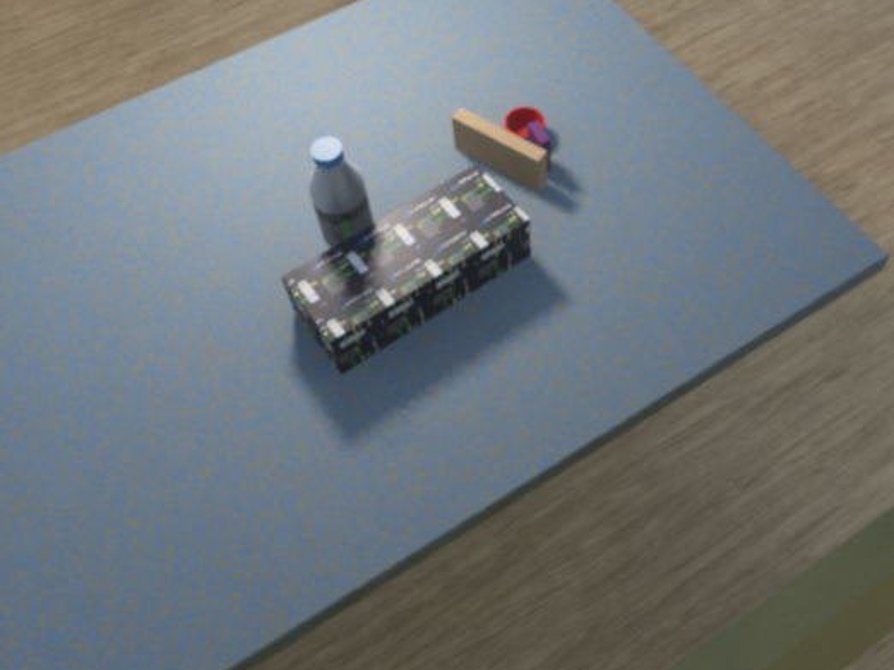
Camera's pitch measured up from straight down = 31°
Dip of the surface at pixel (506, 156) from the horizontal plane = 89°
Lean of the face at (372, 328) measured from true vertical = 1°
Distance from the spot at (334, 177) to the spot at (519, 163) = 234 millimetres
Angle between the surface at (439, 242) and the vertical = 90°
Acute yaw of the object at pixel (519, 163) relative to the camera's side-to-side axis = 37°
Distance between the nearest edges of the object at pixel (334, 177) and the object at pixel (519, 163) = 152 millimetres
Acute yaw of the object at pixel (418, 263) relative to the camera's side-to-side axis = 35°
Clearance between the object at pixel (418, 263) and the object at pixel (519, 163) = 49 millimetres
